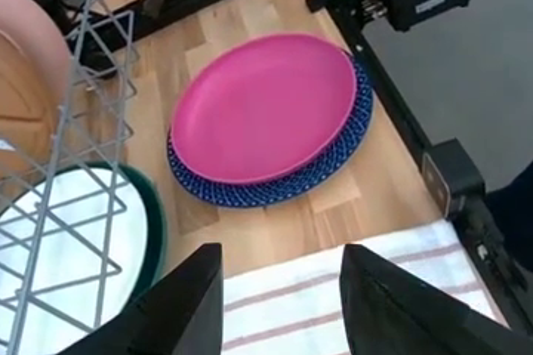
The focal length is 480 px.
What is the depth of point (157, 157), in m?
0.547
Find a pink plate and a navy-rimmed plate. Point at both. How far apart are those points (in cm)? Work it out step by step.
Pink plate: at (267, 104), depth: about 51.0 cm
Navy-rimmed plate: at (240, 195), depth: about 44.8 cm
Difference across the image: about 10.1 cm
Depth difference = 51.0 - 44.8 = 6.2 cm
Distance = sqrt(difference across the image^2 + depth difference^2) = sqrt(10.1^2 + 6.2^2) = 11.9 cm
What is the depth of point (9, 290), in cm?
49.2
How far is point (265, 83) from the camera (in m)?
0.526
